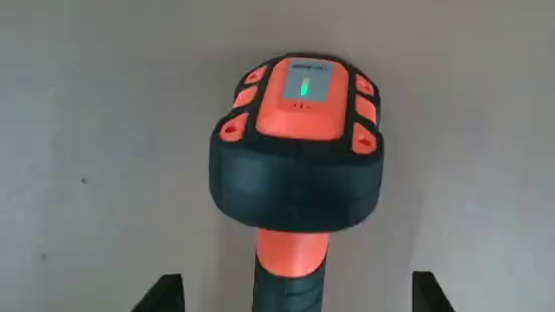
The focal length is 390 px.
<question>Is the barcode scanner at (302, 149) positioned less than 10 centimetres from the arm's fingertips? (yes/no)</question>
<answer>Yes.</answer>
